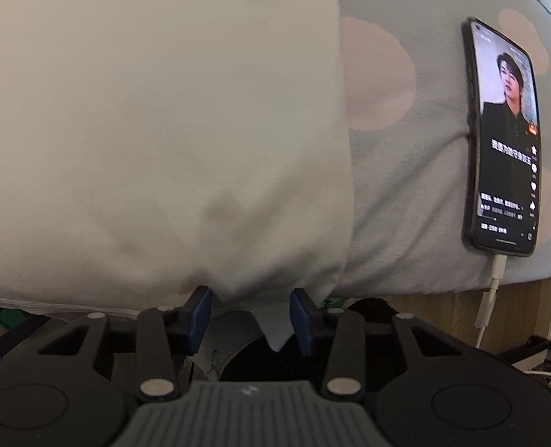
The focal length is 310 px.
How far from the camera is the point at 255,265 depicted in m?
0.144

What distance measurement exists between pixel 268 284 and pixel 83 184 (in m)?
0.104

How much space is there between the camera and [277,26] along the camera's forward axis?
0.141 metres

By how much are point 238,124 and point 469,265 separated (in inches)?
6.21

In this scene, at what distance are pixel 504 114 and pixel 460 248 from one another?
3.65 inches

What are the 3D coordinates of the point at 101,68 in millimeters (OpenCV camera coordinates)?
(-91, -83, 133)

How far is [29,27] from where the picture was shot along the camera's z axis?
0.124 metres

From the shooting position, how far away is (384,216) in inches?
6.06

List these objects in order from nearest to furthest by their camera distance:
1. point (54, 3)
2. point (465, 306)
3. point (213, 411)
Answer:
point (213, 411)
point (54, 3)
point (465, 306)

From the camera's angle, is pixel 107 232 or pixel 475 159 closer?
pixel 107 232

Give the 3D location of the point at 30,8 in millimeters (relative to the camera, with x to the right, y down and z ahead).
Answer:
(-162, -145, 123)

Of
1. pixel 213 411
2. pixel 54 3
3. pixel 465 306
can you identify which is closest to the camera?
pixel 213 411

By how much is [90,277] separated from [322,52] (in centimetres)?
16.7

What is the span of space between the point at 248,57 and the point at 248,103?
0.025 m

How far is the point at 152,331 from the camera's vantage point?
0.252 ft

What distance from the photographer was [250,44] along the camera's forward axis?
5.50 inches

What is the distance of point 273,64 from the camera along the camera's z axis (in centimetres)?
14.1

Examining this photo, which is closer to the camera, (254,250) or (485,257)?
(254,250)

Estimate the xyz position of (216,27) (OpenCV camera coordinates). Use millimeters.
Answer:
(-29, -102, 138)

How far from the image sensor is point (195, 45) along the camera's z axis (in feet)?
0.448

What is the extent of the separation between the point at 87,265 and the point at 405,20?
23.1 centimetres

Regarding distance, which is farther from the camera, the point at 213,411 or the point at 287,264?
the point at 287,264

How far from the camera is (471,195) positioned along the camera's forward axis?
0.528 feet
